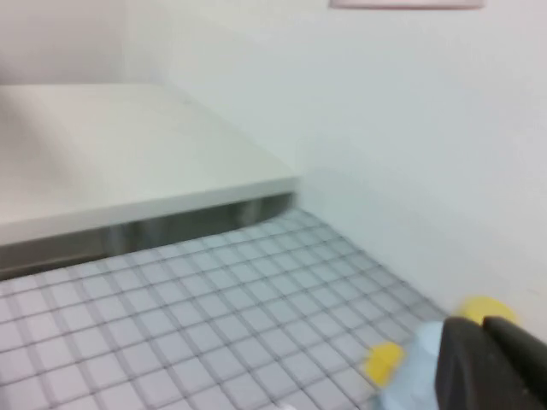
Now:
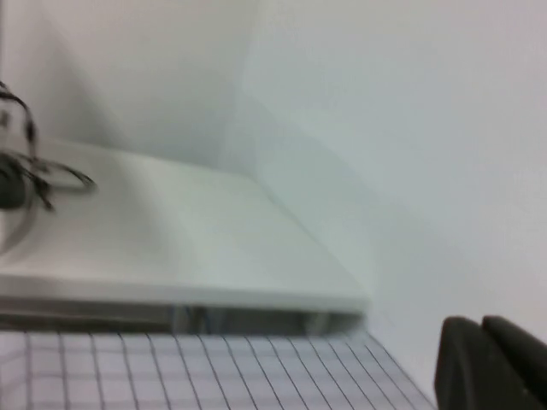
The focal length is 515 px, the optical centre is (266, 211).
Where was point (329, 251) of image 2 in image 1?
[252, 140]
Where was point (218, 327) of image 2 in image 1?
[156, 241]
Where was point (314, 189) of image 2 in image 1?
[222, 79]
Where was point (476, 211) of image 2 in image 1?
[381, 61]
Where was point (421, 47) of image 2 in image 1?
out of view
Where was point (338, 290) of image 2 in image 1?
[267, 177]
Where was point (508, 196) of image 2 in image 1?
[408, 36]
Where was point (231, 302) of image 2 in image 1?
[160, 214]
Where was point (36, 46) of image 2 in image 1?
out of view
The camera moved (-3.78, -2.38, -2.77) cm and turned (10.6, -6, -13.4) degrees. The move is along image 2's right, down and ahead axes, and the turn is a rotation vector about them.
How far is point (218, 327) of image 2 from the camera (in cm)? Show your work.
In image 1: (156, 241)
Lens distortion: small
With the camera's turn undone = (156, 241) rotated by (-10.6, 6, 13.4) degrees = (194, 316)
Disparity in x = 194 − 218 = -24 px
Pixels from centre = 194 − 266 = -72 px
Depth = (focal length × move right − pixels from centre × move ahead) / disparity = (515 × (-3.78) − (-72) × (-2.77)) / (-24) = (-1946.7 − 199.44) / (-24) = -2146.14 / (-24) = 89.4 cm
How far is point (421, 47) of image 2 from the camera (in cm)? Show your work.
In image 1: out of view, so can't triangulate
Depth by eye ≈ 82.4 cm
